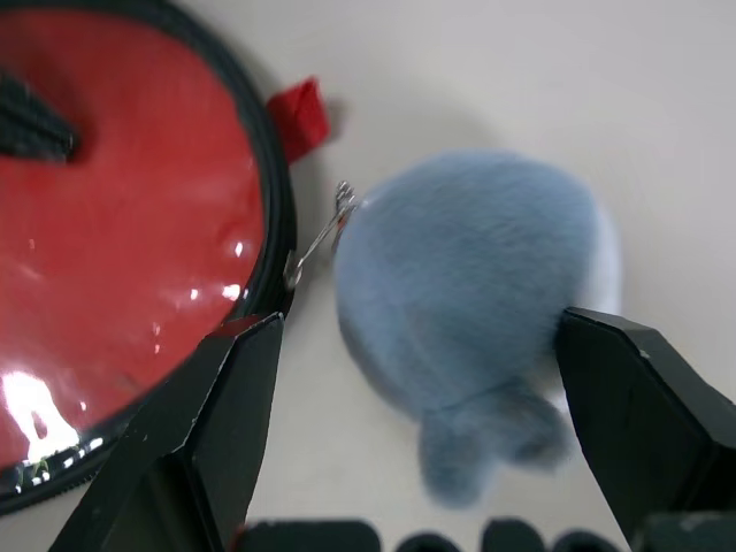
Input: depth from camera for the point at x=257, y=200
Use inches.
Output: 5.9 in, roughly.
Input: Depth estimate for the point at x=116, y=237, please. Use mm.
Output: It's 153 mm away.
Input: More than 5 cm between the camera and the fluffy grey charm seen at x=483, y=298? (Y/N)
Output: Y.
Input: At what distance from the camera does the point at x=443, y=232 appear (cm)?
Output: It's 9.6 cm away.
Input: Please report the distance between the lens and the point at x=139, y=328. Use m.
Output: Around 0.149 m.
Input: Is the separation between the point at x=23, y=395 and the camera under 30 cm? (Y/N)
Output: Y.
